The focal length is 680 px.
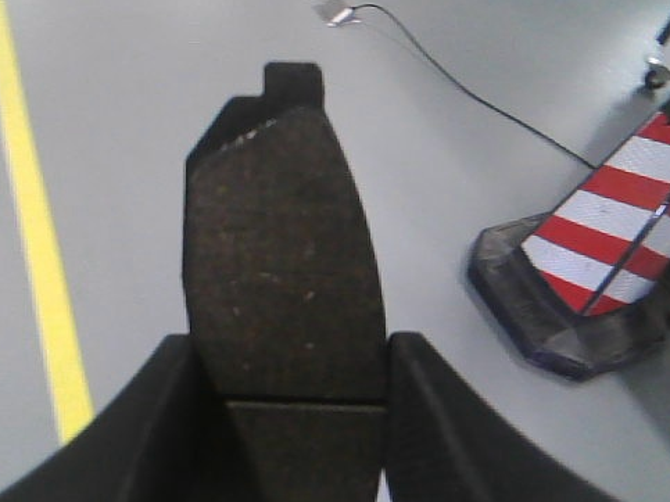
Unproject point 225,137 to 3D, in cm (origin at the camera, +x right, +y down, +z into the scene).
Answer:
(-2.0, -2.0, 12.1)

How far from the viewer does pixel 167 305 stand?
126.8cm

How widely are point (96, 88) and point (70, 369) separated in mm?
753

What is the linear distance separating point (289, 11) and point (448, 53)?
50.0 centimetres

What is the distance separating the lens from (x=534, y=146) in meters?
1.869

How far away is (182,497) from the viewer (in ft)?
0.375

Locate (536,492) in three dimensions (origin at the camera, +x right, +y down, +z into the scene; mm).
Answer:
(23, 27, 82)

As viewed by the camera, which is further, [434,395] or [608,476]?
[608,476]

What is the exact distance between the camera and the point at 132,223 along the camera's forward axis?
4.490ft

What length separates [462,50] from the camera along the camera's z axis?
6.880 feet

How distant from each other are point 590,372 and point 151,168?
0.986 m

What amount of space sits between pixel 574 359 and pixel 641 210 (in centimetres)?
31.8

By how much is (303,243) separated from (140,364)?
1.132 meters

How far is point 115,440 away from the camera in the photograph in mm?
90

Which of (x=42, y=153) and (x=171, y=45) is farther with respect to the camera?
(x=171, y=45)

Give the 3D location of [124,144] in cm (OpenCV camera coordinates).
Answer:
(-47.3, -23.8, 149.9)

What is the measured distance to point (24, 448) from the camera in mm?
1051

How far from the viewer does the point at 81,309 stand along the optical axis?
121.9 cm

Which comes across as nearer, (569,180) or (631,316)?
(631,316)

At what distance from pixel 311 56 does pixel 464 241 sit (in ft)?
2.339

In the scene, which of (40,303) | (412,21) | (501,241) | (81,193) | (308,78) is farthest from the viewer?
(412,21)

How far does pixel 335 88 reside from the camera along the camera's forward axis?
1.826 metres

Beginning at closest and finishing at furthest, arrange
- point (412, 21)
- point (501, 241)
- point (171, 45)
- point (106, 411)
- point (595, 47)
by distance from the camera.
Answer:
1. point (106, 411)
2. point (501, 241)
3. point (171, 45)
4. point (412, 21)
5. point (595, 47)
